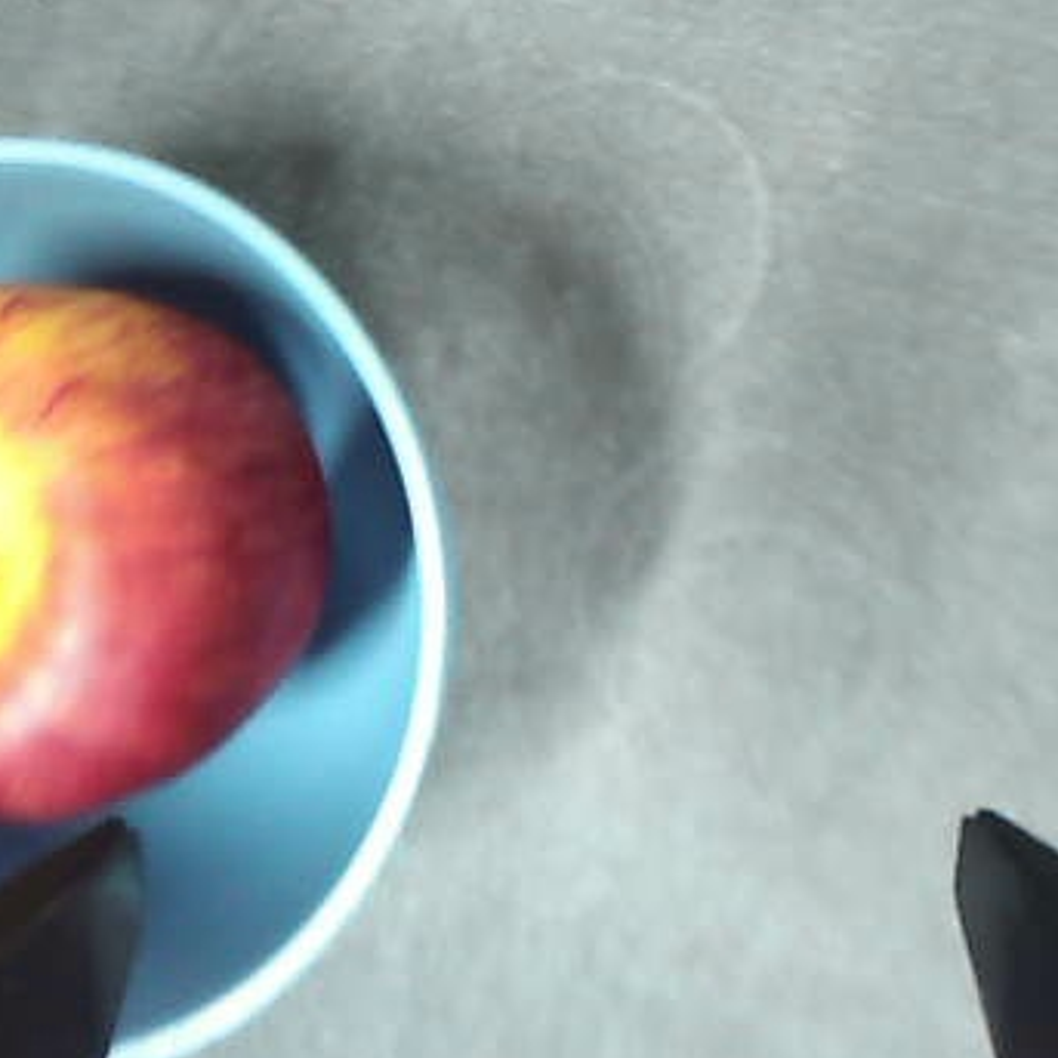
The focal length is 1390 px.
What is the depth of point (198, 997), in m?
0.176
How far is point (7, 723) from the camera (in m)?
0.169
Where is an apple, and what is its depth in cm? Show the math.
Pixel: (38, 516)
Endpoints: (33, 285), (33, 818)
Size in pixels = 818 - 285 = 533 px
Physical size: about 6.7 cm
Depth = focal length * physical size / size in pixels = 1390 * 6.7 / 533 = 17.5 cm
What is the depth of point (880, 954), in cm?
21.3
